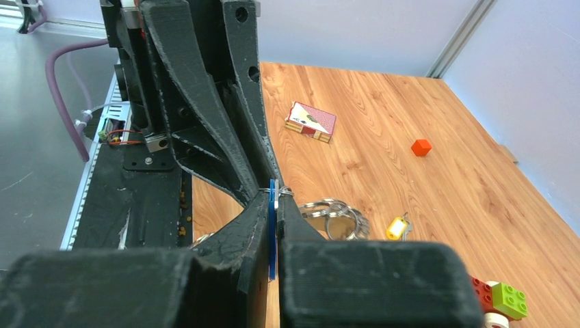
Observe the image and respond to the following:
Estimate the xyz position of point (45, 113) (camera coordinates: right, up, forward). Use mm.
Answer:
(-376, 76, 452)

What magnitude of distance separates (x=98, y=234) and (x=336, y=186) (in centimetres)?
34.5

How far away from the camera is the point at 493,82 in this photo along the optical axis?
0.728 m

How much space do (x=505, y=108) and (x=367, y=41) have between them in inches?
14.73

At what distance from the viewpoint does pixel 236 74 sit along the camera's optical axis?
0.162 m

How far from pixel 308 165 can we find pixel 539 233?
447mm

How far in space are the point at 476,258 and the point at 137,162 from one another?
1.790 feet

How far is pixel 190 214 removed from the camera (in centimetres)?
40.8

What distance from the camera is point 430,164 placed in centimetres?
59.0

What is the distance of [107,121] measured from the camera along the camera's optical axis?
1.532 feet

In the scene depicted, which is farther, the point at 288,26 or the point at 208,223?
the point at 288,26

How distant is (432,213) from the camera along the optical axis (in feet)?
1.665

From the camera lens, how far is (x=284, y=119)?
0.575 meters

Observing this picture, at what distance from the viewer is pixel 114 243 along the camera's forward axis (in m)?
0.350

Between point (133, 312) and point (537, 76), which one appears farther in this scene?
point (537, 76)

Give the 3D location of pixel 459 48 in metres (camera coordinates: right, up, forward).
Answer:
(0.484, 0.319, 0.817)

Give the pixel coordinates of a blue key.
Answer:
(271, 232)
